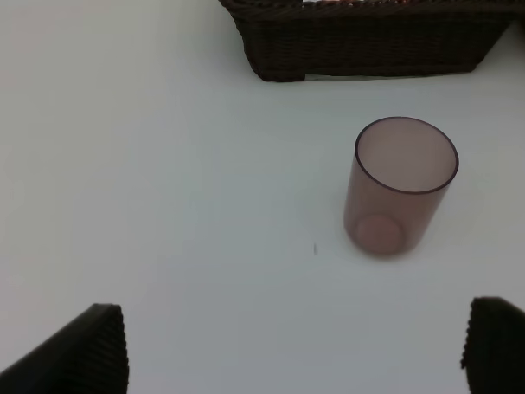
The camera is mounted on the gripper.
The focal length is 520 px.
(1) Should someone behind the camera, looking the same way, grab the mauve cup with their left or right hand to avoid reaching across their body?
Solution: right
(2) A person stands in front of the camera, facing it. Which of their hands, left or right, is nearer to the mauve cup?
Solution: left
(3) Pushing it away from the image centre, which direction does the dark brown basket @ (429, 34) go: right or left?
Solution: right
